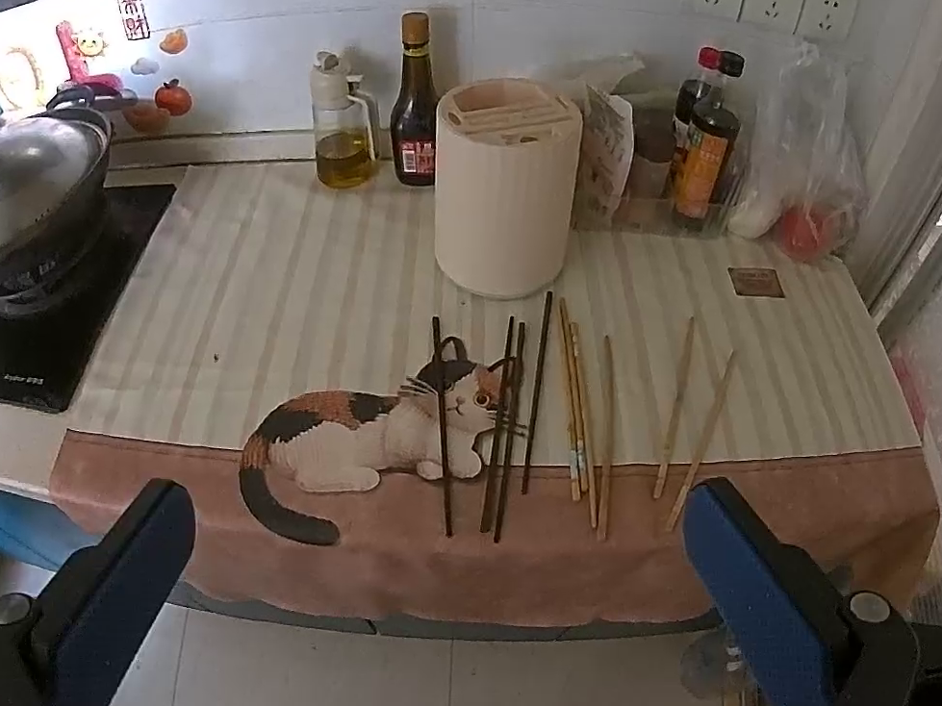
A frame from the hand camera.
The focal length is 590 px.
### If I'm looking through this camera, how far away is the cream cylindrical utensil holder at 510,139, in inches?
20.5

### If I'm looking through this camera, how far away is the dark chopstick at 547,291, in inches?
25.7

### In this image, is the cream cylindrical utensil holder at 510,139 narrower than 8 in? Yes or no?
yes

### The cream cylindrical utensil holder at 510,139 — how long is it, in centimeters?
23.7

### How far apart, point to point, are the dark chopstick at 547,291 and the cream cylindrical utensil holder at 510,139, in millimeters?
198

